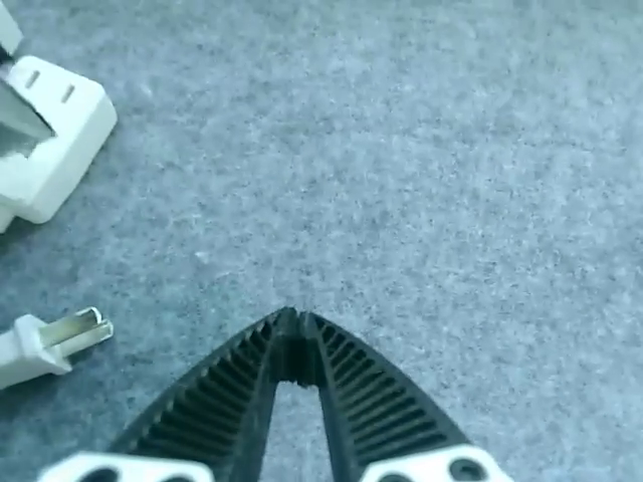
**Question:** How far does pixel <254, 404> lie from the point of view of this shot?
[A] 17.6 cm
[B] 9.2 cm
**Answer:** B

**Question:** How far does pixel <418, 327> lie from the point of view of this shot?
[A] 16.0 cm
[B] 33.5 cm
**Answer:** A

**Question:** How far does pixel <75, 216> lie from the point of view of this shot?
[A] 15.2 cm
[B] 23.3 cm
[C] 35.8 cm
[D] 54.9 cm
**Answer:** A

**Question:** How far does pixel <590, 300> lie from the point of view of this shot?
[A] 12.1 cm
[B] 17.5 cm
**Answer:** B

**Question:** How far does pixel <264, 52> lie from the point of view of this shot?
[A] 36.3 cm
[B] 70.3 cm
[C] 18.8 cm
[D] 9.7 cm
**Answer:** C

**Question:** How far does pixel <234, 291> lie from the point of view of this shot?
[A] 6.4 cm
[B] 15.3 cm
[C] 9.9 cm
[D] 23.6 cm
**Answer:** B

